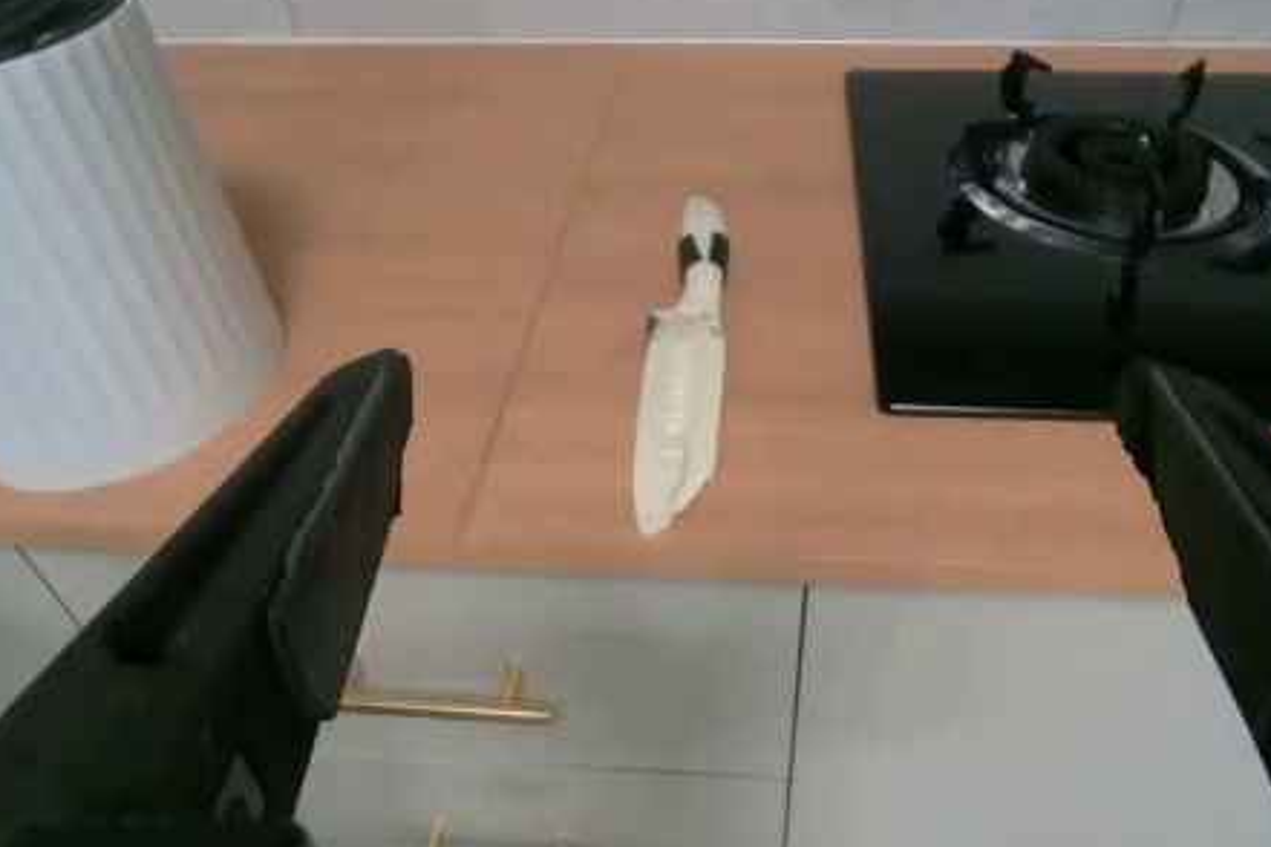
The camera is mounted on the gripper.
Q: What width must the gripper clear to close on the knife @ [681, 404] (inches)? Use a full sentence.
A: From the image, the width of the knife @ [681, 404] is estimated at 1.7 inches.
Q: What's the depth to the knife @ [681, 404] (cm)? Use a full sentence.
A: The camera is separated from the knife @ [681, 404] by 47.5 centimeters.
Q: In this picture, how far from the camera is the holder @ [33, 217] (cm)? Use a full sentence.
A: The holder @ [33, 217] has a depth from the camera of 36.7 centimeters.
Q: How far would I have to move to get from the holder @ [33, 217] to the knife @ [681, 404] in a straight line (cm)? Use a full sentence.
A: The distance separating the holder @ [33, 217] and the knife @ [681, 404] is roughly 28.3 centimeters.
